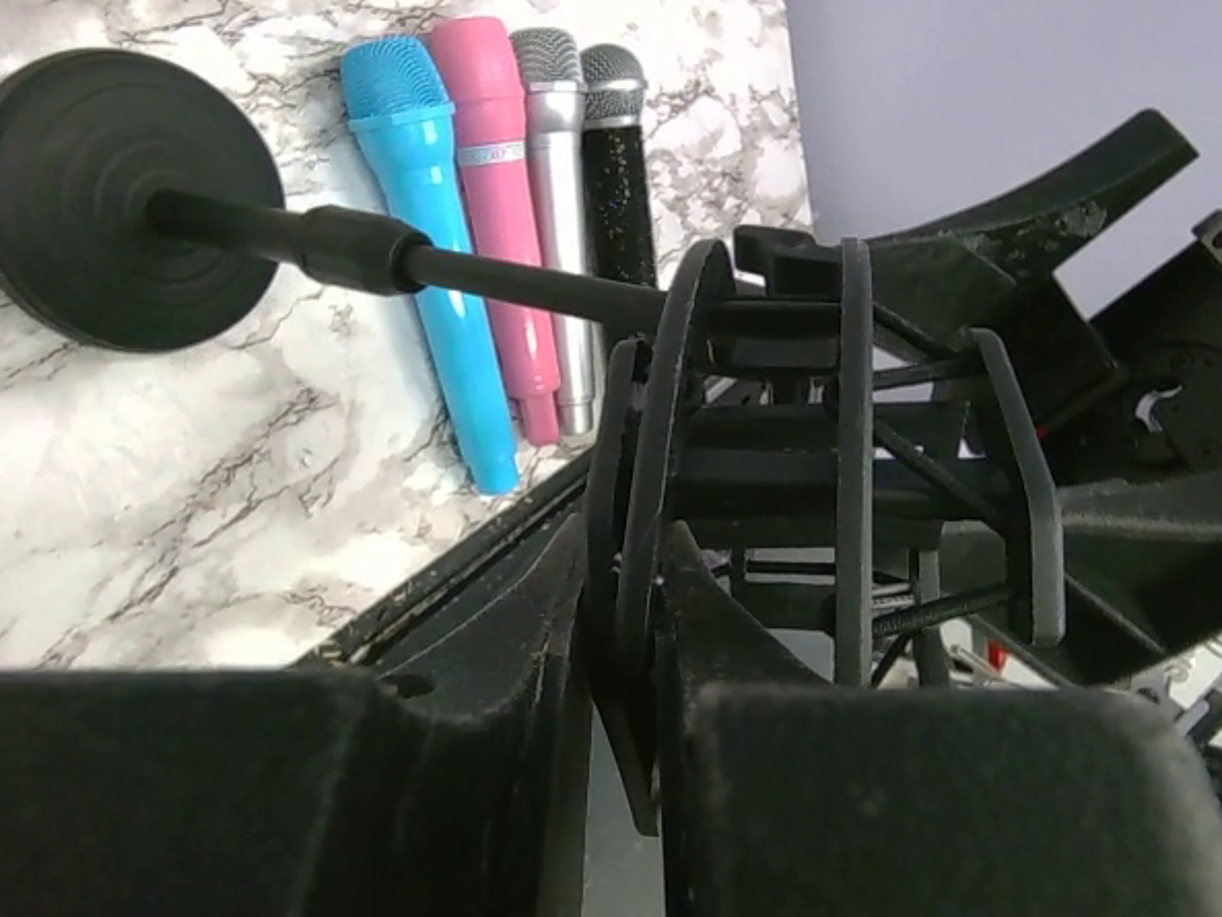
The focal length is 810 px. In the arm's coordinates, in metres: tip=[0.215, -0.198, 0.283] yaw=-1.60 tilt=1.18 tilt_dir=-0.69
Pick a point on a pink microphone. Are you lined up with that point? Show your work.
Pink microphone: at (474, 56)
Spot straight below the gripper: (630, 533)
Error right in the picture ~ 0.166 m, ignoring height (the point only appears left of the landing spot because of the viewpoint)
Error up in the picture ~ 0.189 m
Picture right, in the arm's axes = (cos(yaw), sin(yaw)) = (cos(-1.60), sin(-1.60)) = (-0.029, -1.000)
Picture up, in the arm's axes = (-sin(yaw), cos(yaw)) = (1.000, -0.029)
Move = error right * picture right + error up * picture up = 0.166 * (-0.029, -1.000) + 0.189 * (1.000, -0.029) = (0.184, -0.171) m
Goal = tip + move = (0.215, -0.198) + (0.184, -0.171) = (0.399, -0.369) m
Distance to move = sqrt(0.184**2 + (-0.171)**2) = 0.251 m
Lined up (within 0.02 m)? 0.251 >= 0.02, so no
